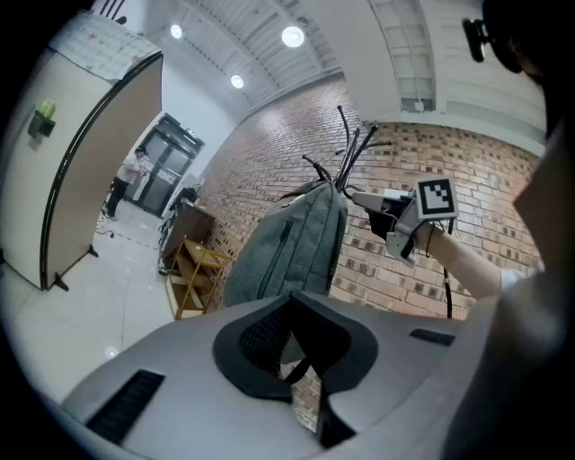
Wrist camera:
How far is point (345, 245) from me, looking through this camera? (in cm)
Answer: 73.3cm
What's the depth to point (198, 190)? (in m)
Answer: 3.041m
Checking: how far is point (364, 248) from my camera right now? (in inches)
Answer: 26.4in
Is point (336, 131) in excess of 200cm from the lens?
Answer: no
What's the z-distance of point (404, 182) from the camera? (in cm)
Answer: 66.1cm
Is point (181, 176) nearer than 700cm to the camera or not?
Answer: yes
